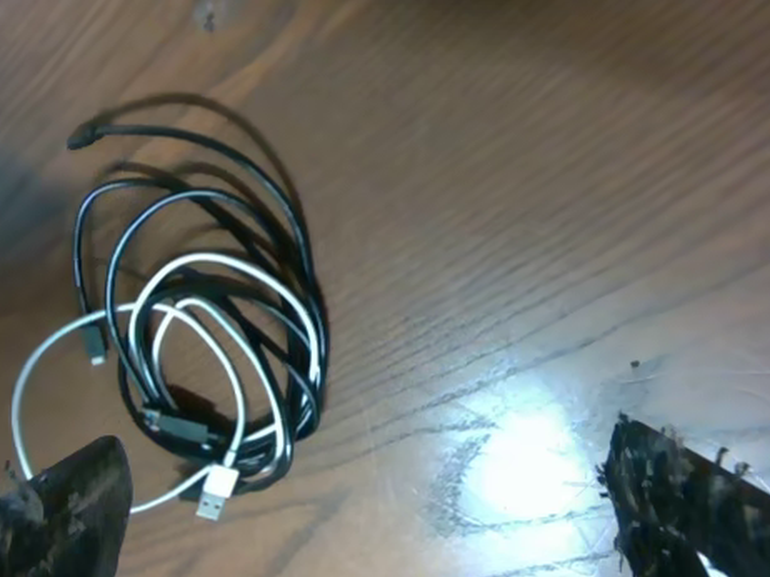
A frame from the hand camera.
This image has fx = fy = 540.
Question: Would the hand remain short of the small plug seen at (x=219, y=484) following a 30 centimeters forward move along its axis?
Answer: No

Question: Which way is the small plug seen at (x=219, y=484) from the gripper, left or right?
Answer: left

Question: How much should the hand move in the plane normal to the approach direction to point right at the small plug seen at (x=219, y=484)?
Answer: Left: 7.4 centimeters, down: 14.5 centimeters

